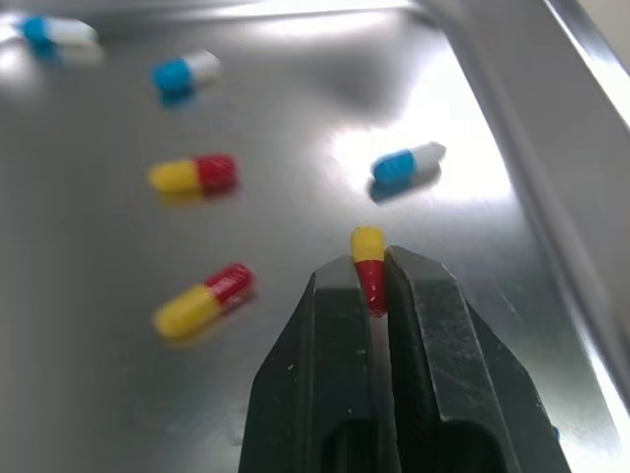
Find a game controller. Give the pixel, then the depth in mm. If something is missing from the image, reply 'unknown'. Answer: unknown
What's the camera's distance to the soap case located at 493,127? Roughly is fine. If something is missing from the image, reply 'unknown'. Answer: unknown
Using depth, how far is point 227,301 from the red-yellow capsule located at 369,267? Roughly is fine. If something is missing from the image, reply 'unknown'. Answer: The distance is about 35 mm.
